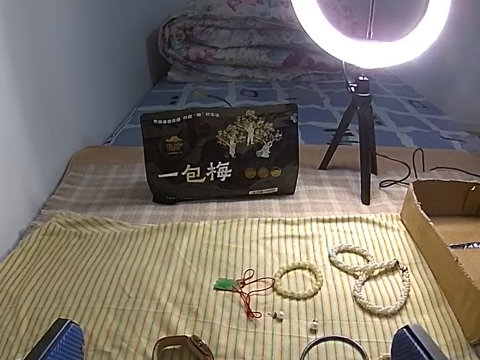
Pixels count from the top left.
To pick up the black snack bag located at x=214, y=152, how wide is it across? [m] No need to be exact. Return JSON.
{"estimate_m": 0.14}
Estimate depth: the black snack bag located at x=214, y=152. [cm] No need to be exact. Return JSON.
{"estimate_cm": 55}
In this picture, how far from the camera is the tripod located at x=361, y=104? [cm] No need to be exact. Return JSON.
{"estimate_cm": 55}
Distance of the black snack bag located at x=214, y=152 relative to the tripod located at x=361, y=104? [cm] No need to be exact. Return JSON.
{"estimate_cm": 25}
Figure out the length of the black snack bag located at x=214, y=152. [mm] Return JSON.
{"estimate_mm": 233}
